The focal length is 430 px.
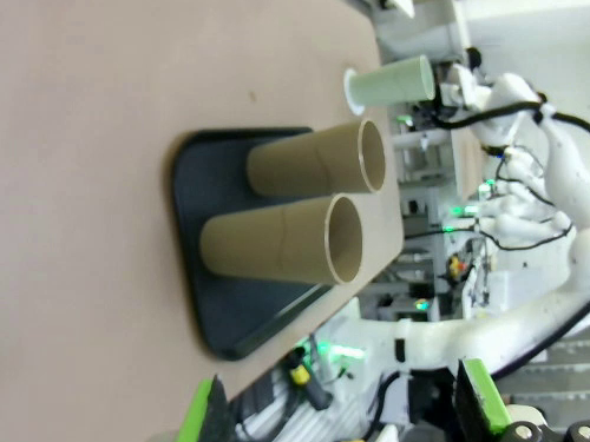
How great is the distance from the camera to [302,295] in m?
0.633

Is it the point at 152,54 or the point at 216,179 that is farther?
the point at 216,179

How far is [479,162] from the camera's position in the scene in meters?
2.720

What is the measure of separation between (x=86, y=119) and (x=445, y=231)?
79.10 inches

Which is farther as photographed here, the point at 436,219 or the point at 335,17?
the point at 436,219

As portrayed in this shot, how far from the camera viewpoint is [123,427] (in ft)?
1.132

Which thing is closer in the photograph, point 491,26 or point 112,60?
point 112,60

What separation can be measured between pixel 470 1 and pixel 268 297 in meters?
3.640

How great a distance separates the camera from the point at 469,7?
3.194m

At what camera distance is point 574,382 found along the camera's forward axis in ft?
12.177

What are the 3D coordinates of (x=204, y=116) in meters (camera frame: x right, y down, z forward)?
(-0.103, -0.119, 0.475)

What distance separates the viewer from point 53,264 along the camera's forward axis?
30.8 cm

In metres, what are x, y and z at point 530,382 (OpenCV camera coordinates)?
(2.511, 1.744, 3.920)

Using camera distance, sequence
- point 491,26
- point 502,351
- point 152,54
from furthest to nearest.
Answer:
point 491,26 → point 502,351 → point 152,54

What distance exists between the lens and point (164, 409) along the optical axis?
39.1 centimetres

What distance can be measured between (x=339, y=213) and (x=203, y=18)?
28.7 cm

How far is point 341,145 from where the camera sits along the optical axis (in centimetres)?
44.9

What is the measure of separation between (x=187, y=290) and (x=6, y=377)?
213mm

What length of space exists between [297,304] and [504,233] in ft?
6.211

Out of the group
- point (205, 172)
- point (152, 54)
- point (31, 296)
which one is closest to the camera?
point (31, 296)

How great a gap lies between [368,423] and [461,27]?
121.99 inches

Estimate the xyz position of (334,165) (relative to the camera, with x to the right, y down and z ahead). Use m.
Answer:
(0.042, -0.059, 0.456)

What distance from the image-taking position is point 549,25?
3.250 meters
